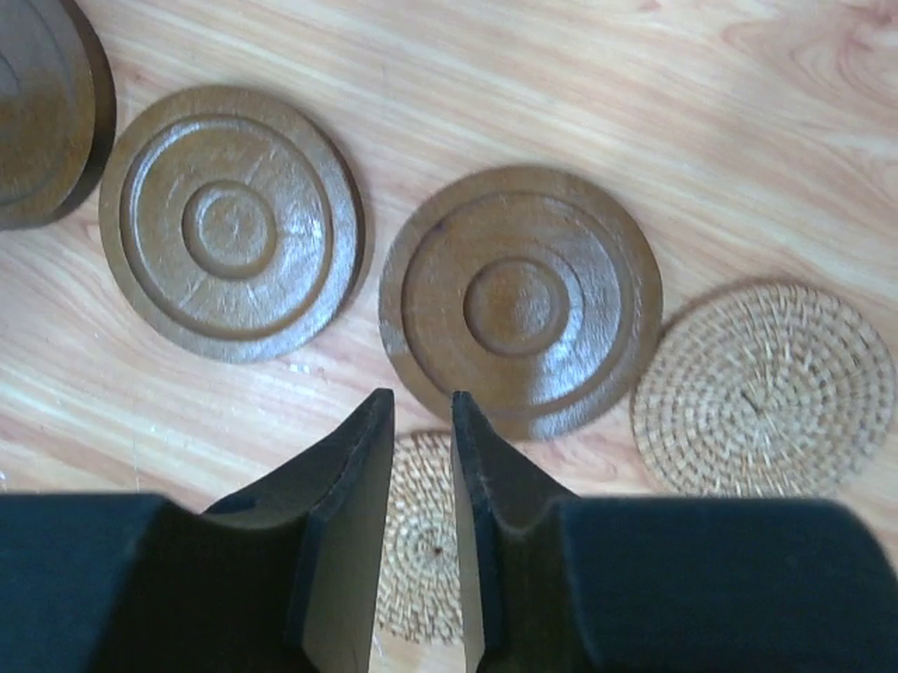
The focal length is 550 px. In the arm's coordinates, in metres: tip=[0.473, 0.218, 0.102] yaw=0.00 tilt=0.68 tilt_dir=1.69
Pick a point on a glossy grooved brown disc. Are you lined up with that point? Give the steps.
Glossy grooved brown disc: at (522, 281)
Where the gripper would land, going straight down: (447, 346)
Offset right in the image: about 0.030 m
Offset up in the image: about 0.026 m
Image right, in the arm's axes = (cos(yaw), sin(yaw)) = (cos(0.00), sin(0.00)) = (1.000, 0.000)
Image up, in the arm's axes = (-sin(yaw), cos(yaw)) = (0.000, 1.000)
Move = offset right * image right + offset up * image up = 0.030 * (1.000, 0.000) + 0.026 * (0.000, 1.000) = (0.030, 0.026) m
Target = tip + move = (0.473, 0.218) + (0.030, 0.026) = (0.503, 0.244) m
Distance to move = sqrt(0.030^2 + 0.026^2) = 0.040 m
Lined up (within 0.02 m)? 0.040 >= 0.02, so no
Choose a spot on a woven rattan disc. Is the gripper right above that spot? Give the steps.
Woven rattan disc: at (418, 602)
Where the gripper would land, going straight down: (447, 346)
Offset right in the image: about -0.014 m
Offset up in the image: about -0.129 m
Image right, in the arm's axes = (cos(yaw), sin(yaw)) = (cos(0.00), sin(0.00)) = (1.000, 0.000)
Image up, in the arm's axes = (-sin(yaw), cos(yaw)) = (0.000, 1.000)
Move = offset right * image right + offset up * image up = -0.014 * (1.000, 0.000) + (-0.129) * (0.000, 1.000) = (-0.014, -0.129) m
Target = tip + move = (0.473, 0.218) + (-0.014, -0.129) = (0.459, 0.089) m
Distance to move = sqrt((-0.014)^2 + (-0.129)^2) = 0.130 m
Lined up (within 0.02 m)? 0.130 >= 0.02, so no
